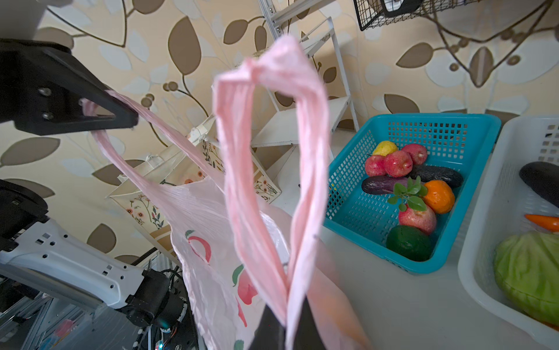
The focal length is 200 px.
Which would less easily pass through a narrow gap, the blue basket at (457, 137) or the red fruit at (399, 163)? the blue basket
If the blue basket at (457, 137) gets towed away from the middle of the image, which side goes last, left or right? left
